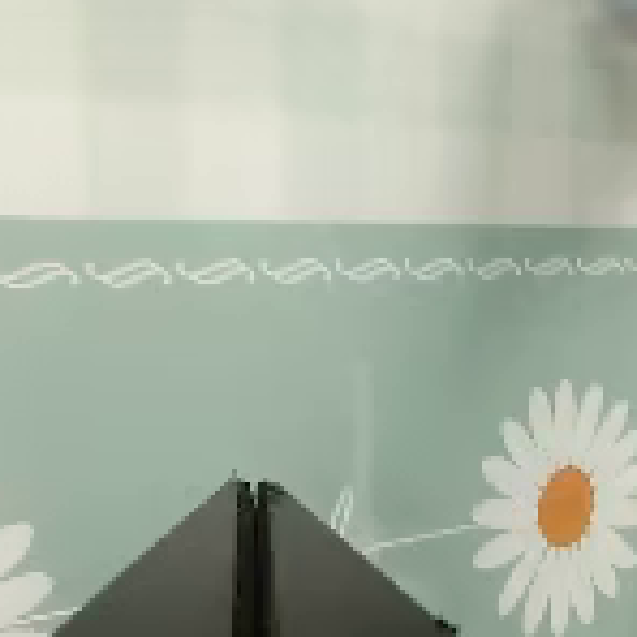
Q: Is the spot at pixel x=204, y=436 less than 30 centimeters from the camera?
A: no
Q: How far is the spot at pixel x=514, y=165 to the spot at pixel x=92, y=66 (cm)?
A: They're about 19.8 centimeters apart.
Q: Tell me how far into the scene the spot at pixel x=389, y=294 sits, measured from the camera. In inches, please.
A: I'd estimate 16.5 inches.
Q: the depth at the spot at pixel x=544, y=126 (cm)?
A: Somewhere near 46.8 centimeters.
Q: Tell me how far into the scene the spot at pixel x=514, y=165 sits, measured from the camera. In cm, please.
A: Looks like 45.8 centimeters.
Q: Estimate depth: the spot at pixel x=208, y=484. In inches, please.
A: Looks like 14.6 inches.
